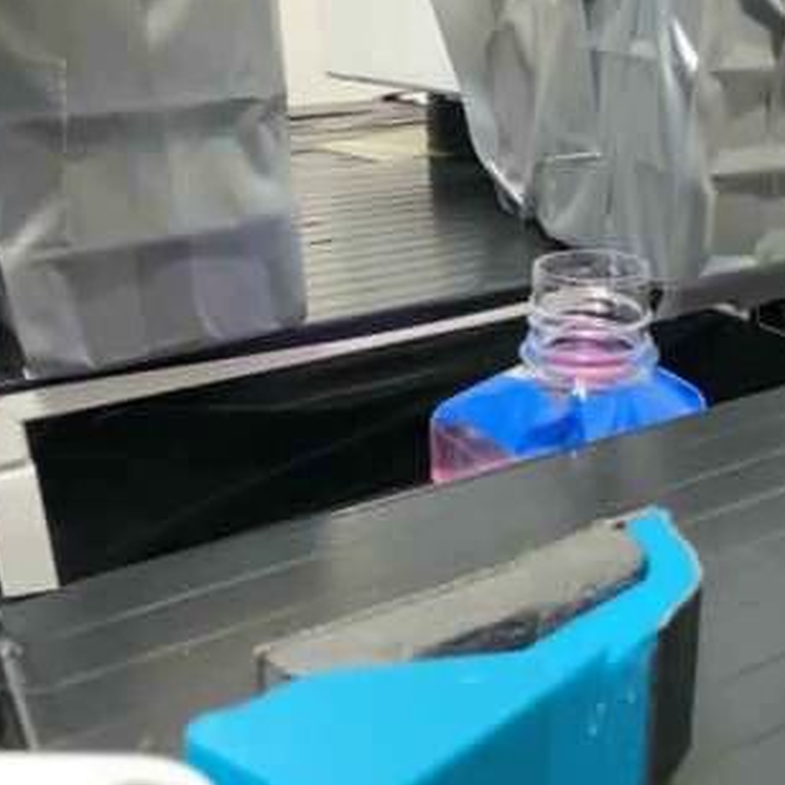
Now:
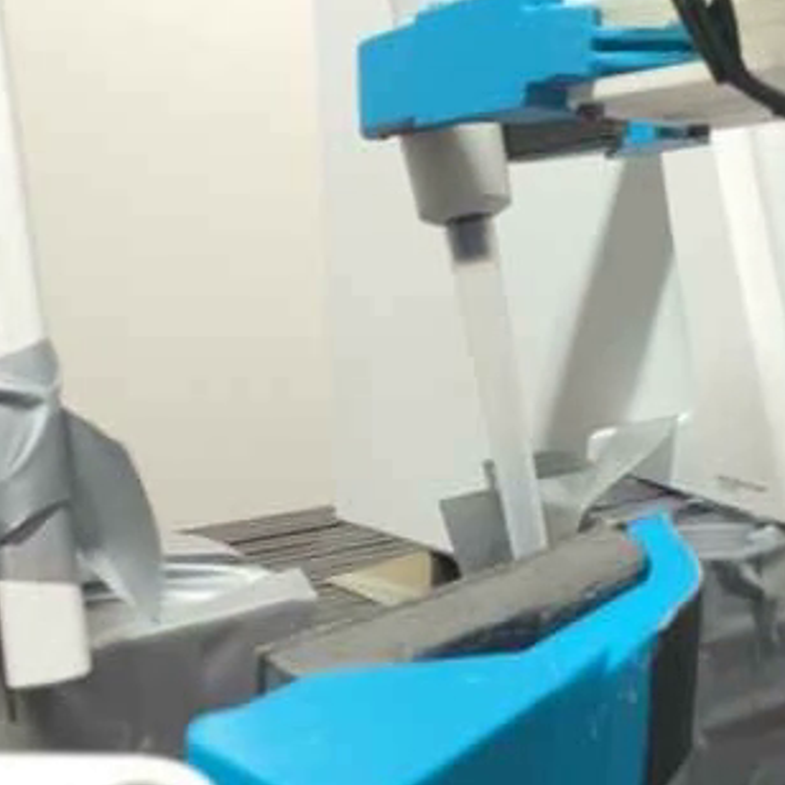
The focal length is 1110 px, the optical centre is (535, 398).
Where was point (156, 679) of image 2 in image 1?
[92, 16]
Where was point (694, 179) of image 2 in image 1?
out of view
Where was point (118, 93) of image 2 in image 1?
out of view
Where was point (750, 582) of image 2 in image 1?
[772, 5]
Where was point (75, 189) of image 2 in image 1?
out of view
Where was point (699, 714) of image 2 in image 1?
[707, 157]
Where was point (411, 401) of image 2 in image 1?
out of view
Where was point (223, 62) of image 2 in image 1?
out of view
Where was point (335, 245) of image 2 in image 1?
out of view
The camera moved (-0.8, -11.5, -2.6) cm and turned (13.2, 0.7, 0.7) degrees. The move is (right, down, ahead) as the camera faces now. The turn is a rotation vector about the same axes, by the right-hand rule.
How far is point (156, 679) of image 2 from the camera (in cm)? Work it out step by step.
Match in image 1: (92, 16)
Lens distortion: small
Corrected for the turn = (92, 16) rotated by (-13.2, -0.7, -0.7) degrees = (96, 289)
Parallax in y = 289 − 679 = -390 px
Pixels from centre = 289 − 398 = -109 px
Depth = (focal length × move down − pixels from centre × move ahead) / parallax = (1110 × (-11.5) − (-109) × (-2.6)) / (-390) = (-12765 − 283.4) / (-390) = -13048.4 / (-390) = 33.5 cm
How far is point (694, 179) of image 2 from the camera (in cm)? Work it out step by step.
Match in image 1: out of view, so can't triangulate
Depth ≈ 45.6 cm
